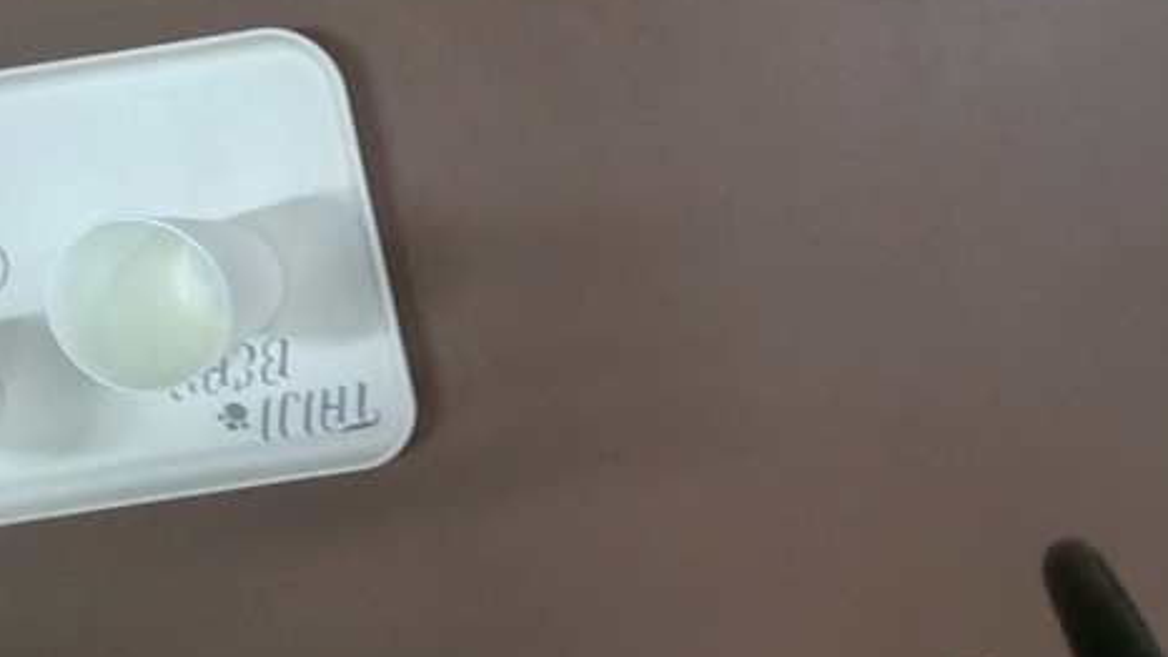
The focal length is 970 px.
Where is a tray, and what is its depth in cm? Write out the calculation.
Position in the image: (244, 101)
Endpoints: (102, 56), (171, 497)
Size in the image = √((171 − 102)² + (497 − 56)²) = 446 px
Actual size ≈ 22.5 cm
Depth = focal length × actual size / size in the image = 970 × 22.5 / 446 = 48.9 cm
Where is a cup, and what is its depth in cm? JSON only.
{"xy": [144, 297], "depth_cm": 46.4}
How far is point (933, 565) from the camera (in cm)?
52.9
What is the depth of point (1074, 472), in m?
0.520
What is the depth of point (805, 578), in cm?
52.9
